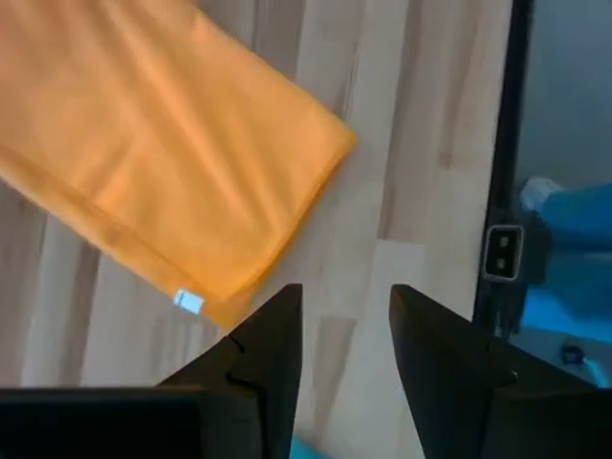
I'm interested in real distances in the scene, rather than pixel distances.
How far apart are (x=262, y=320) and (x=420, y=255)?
0.962ft

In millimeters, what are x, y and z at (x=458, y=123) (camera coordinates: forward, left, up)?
(361, -135, 94)

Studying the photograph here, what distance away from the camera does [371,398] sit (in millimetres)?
346

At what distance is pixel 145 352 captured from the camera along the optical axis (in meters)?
0.332

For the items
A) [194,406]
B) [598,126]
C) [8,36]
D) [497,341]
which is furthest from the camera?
[598,126]

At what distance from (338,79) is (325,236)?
13.5 cm

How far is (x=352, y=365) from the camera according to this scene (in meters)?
0.346

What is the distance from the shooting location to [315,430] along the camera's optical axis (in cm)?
34.1

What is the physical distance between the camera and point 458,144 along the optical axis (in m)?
0.361

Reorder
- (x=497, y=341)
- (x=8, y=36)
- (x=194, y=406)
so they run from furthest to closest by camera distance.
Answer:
(x=8, y=36) > (x=497, y=341) > (x=194, y=406)

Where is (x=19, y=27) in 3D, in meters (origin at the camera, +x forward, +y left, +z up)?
(0.332, 0.228, 0.161)

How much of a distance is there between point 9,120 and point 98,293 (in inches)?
6.05

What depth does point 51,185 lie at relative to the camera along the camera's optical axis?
1.082 ft

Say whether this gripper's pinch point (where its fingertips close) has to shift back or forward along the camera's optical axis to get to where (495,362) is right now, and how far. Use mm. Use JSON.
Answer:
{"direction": "back", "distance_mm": 45}

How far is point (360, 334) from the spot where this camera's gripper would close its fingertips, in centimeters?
25.0

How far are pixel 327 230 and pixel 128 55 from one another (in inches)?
8.51

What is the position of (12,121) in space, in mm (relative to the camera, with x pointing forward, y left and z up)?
(329, 232, 85)

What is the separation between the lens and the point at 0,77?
1.080 feet

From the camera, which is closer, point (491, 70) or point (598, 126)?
point (491, 70)

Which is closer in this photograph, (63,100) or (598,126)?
(63,100)

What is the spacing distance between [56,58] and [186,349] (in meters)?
0.257

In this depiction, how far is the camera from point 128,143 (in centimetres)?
33.6

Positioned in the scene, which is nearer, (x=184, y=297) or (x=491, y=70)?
(x=184, y=297)

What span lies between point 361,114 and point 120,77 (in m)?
0.200

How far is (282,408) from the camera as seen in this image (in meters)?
0.074

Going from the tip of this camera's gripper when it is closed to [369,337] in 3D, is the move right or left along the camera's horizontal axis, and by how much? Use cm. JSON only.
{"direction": "right", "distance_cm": 4.1}

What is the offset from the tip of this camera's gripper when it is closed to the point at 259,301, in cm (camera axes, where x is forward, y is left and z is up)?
(23.2, 5.1, -3.9)
